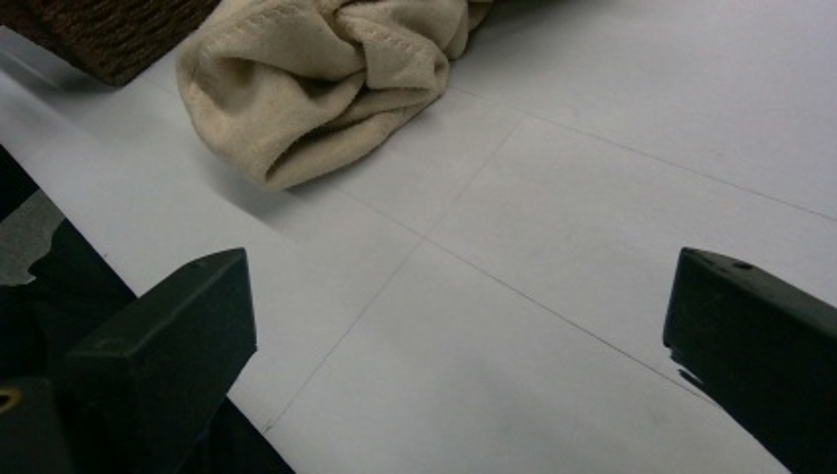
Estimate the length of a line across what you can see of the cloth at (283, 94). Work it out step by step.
Physical size ≈ 14.0 cm
Edges: (180, 94), (439, 94)
Size in pixels = 439 - 180 = 259 px
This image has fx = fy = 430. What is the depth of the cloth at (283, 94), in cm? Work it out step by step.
Depth = focal length * physical size / size in pixels = 430 * 14.0 / 259 = 23.2 cm
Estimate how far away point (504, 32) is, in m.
0.274
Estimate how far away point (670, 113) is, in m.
0.215
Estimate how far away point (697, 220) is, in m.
0.183
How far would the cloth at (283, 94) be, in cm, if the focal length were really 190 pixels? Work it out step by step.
Depth = focal length * physical size / size in pixels = 190 * 14.0 / 259 = 10.3 cm
